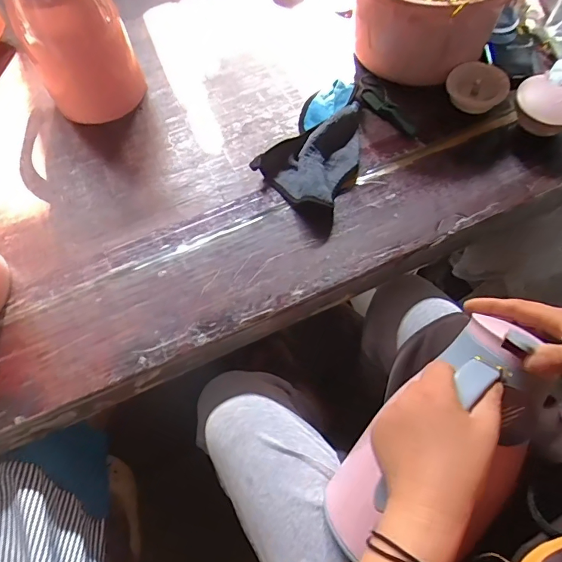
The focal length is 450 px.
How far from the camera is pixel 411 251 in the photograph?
53.9cm

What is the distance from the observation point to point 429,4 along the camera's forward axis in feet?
1.753

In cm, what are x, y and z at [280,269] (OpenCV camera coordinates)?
(-0.1, -1.3, 53.4)

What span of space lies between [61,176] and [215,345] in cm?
32.7

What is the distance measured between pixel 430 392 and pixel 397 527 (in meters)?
0.092

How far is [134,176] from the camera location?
62.1cm

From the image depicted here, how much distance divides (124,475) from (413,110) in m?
0.898

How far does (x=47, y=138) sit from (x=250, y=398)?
1.575 ft

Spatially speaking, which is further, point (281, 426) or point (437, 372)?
point (281, 426)

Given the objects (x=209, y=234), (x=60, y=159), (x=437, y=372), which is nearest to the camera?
(x=437, y=372)

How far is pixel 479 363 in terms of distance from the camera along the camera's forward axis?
0.371 metres

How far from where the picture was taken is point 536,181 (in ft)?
1.866

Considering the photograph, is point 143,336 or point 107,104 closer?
point 143,336

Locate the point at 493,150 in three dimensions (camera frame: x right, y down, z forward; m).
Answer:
(0.289, -0.178, 0.612)

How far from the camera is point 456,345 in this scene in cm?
43.5

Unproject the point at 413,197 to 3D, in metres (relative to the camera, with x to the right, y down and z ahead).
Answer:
(0.170, -0.107, 0.578)

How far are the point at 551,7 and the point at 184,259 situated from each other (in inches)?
25.77

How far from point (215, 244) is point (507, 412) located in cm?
36.2

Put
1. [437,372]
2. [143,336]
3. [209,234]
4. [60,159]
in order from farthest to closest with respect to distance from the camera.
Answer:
[60,159] > [209,234] > [143,336] > [437,372]

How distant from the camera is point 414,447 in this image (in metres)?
0.308

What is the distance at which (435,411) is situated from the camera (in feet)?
1.018

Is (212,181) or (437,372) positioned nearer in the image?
(437,372)

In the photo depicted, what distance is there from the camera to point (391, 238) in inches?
21.55
